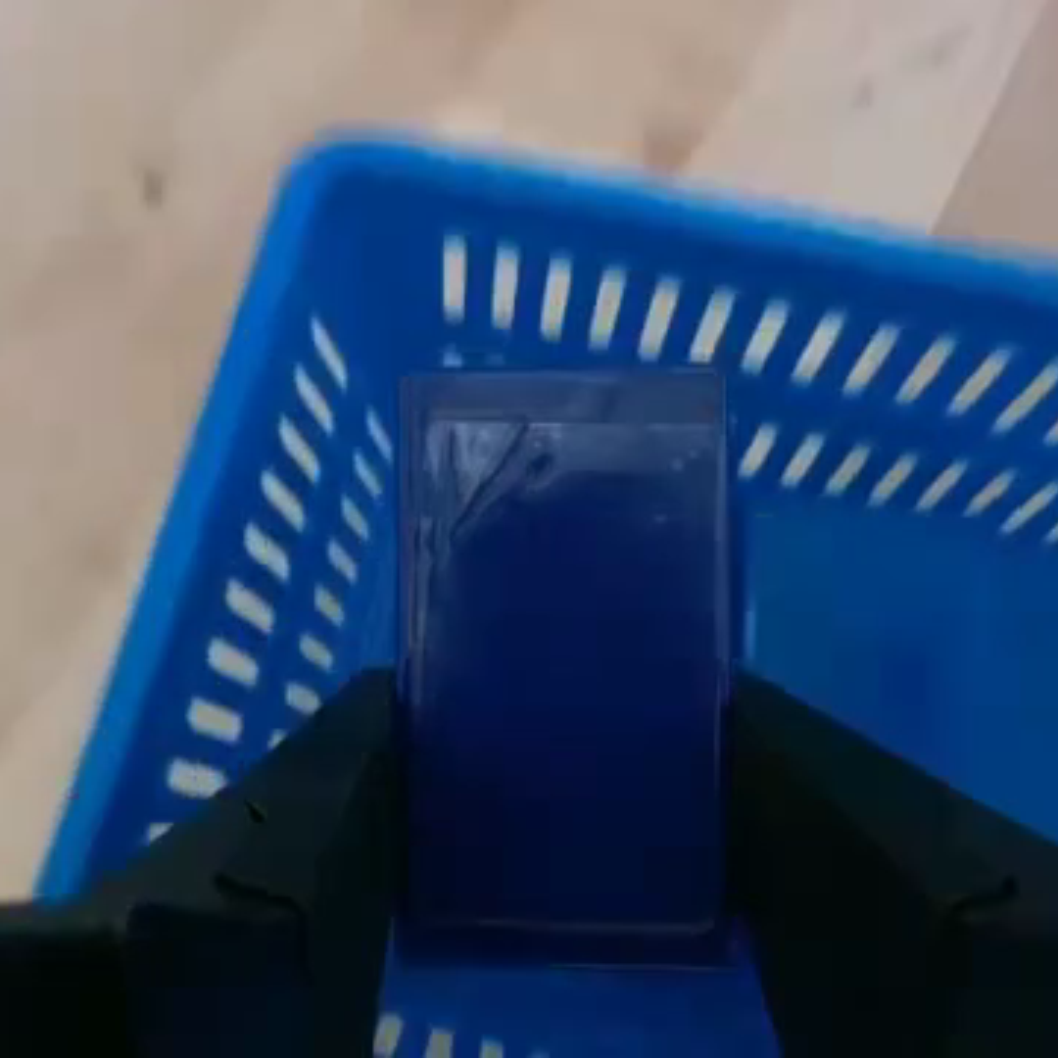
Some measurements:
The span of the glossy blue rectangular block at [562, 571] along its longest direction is 2.2 inches.
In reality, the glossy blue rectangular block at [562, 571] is 1.2 inches wide.
